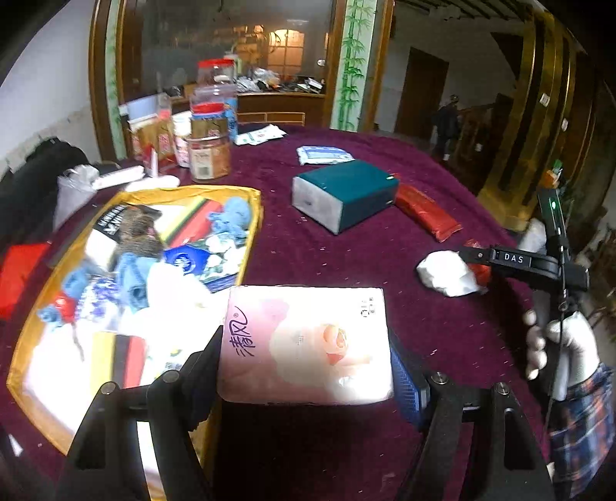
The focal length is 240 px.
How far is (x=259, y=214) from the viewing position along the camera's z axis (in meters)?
0.270

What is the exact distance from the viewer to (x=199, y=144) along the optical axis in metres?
0.320

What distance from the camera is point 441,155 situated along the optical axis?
2.728m

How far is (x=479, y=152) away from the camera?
7.655 feet

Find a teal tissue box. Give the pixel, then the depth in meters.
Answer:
(346, 195), 0.266 meters

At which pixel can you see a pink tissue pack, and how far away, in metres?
[304, 343], 0.095 metres

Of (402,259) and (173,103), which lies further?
(173,103)

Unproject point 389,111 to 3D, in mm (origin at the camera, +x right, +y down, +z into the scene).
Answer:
(1651, -3004, 3662)

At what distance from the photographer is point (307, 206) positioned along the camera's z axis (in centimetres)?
30.4

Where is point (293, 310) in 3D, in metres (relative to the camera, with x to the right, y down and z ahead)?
(-0.005, 0.020, 0.104)

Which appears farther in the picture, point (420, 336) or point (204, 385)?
point (420, 336)

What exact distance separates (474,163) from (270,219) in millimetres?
3374

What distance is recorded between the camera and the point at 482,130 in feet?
7.034

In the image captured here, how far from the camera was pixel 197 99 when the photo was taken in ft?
1.257

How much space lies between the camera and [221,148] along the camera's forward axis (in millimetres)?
342

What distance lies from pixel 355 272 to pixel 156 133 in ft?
1.383

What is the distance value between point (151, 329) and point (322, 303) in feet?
0.474

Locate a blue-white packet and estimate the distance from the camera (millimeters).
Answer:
[323, 154], 463 millimeters

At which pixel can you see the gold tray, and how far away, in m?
(252, 231), 0.217 m

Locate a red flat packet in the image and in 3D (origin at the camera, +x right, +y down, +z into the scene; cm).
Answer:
[427,210], at (19.5, -8.8, 32.9)

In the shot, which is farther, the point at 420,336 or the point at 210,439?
the point at 420,336

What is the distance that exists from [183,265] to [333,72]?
126.2 centimetres
